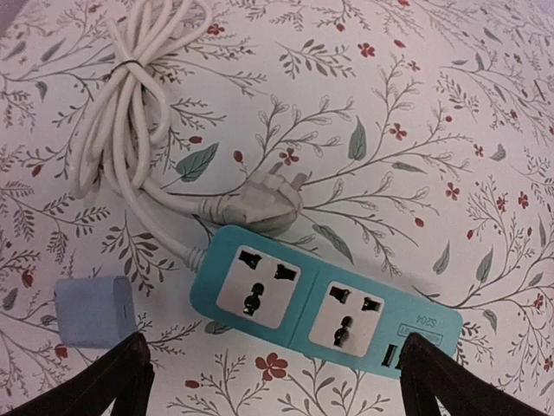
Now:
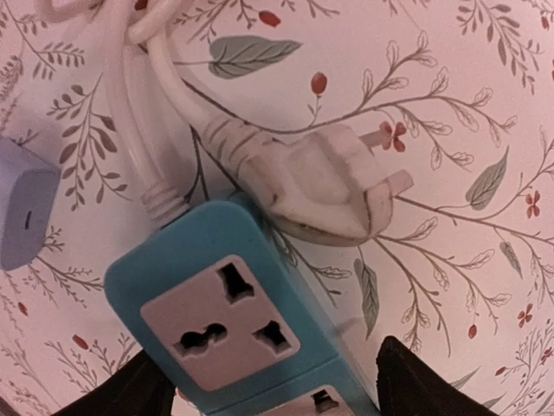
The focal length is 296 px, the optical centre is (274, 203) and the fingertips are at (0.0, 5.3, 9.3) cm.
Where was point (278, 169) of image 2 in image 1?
[239, 205]
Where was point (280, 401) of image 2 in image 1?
[317, 309]
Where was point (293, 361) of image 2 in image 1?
[304, 279]
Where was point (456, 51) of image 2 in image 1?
[295, 91]
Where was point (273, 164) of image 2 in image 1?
[236, 204]
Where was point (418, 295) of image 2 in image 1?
[362, 222]
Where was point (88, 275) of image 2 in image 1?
[176, 329]
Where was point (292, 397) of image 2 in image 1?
[320, 302]
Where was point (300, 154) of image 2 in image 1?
[245, 194]
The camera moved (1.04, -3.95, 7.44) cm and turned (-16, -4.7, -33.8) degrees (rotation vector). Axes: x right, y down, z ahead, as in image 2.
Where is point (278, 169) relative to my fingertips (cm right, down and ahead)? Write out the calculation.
Match in image 1: (239, 205)
Lens distortion: small
With the camera's turn undone = (239, 205) rotated by (16, 4.7, 33.8) degrees = (291, 111)
Disparity in y = 111 - 169 = -58 px
Pixels from centre = 111 - 203 = -92 px
Depth = (focal length · move down - pixels from centre · move ahead) / disparity = (296 · (-3.95) - (-92) · 7.44) / (-58) = (-1169.2 - (-684.48)) / (-58) = -484.72 / (-58) = 8.4 cm
Right of the camera = (x - centre x) · depth / focal length = (278 - 274) · 8.4 / 296 = 0.1 cm
Down from the camera = (y - centre y) · depth / focal length = (169 - 203) · 8.4 / 296 = -1.0 cm
Offset = (right, down, depth) - fingertips = (0.1, -1.0, 8.4) - (0.0, 5.3, 9.3) = (0.1, -6.3, -0.9) cm
If I closed now, would that point be between the fingertips? no
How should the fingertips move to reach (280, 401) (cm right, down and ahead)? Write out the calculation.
Match in image 1: (317, 309)
Lens distortion: too large to triangulate
Depth by eye ≈ 7.6 cm
Right of the camera ≈ 0.2 cm
Down from the camera ≈ 6.0 cm
Offset = (right, down, depth) - fingertips = (0.2, 6.0, 7.6) - (0.0, 5.3, 9.3) = (0.2, 0.7, -1.7) cm
If I closed now, would that point be between the fingertips? yes
